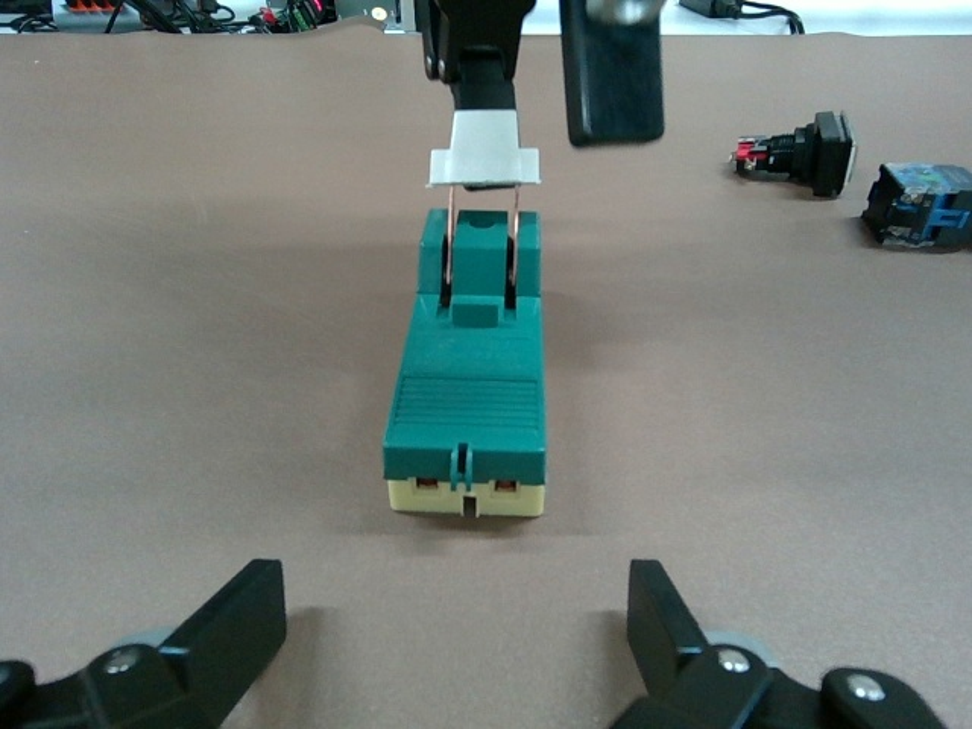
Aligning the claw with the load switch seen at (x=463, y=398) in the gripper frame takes 0.1 inches right and 2.1 inches up.
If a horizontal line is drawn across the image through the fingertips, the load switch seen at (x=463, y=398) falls above it.
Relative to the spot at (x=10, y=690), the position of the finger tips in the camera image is higher.
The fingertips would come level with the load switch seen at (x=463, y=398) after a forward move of 0.2 inches.
